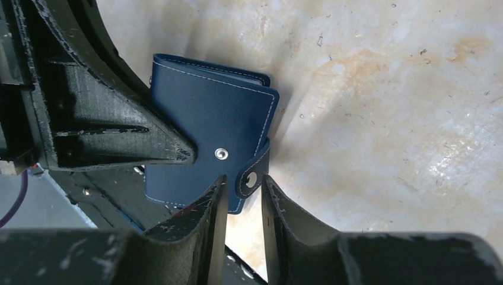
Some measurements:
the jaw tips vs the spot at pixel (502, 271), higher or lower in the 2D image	higher
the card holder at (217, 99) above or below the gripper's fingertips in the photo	above
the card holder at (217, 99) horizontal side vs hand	left
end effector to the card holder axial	4 cm
